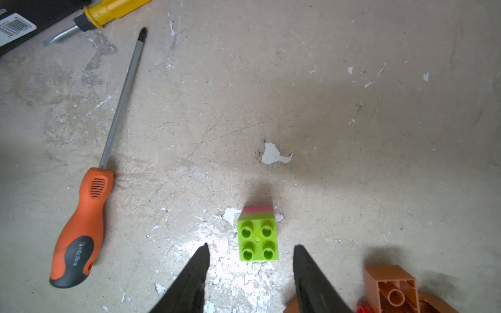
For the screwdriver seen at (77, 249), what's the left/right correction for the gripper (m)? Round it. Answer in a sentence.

To be in line with the screwdriver seen at (77, 249), the fingertips should slide 0.16m to the left.

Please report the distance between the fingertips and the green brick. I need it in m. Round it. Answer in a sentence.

The separation between the fingertips and the green brick measures 0.05m.

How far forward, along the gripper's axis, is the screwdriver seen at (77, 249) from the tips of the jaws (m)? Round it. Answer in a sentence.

The screwdriver seen at (77, 249) lies ahead of the gripper tips, along the gripper axis, by 0.05m.

